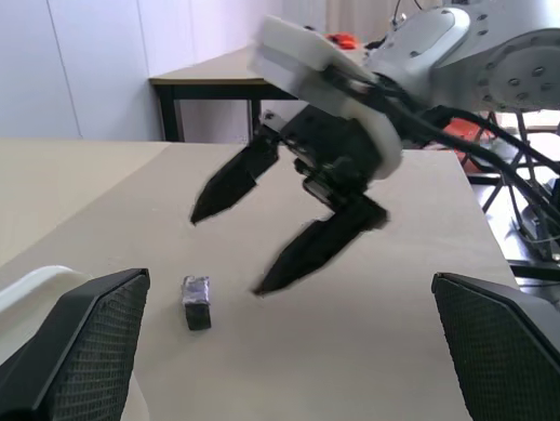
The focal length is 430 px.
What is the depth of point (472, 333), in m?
0.085
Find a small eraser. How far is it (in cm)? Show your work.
Position in the image: (195, 286)
Endpoints: (195, 277), (196, 329)
Size in pixels = sqrt((196 - 195)^2 + (329 - 277)^2) = 52 px
Actual size ≈ 3.5 cm
Depth = focal length * actual size / size in pixels = 430 * 3.5 / 52 = 28.9 cm
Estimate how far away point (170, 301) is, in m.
0.294
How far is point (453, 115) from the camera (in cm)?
23.8
